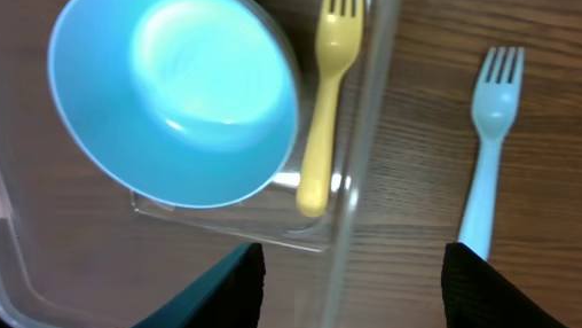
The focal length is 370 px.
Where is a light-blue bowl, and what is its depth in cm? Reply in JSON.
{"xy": [174, 72], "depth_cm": 21.6}
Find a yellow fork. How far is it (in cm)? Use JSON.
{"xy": [343, 7], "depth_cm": 20.7}
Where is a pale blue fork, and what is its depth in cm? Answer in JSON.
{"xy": [495, 101], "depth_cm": 21.3}
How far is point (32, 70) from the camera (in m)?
0.26
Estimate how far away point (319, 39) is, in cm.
21.1
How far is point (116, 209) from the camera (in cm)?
29.6
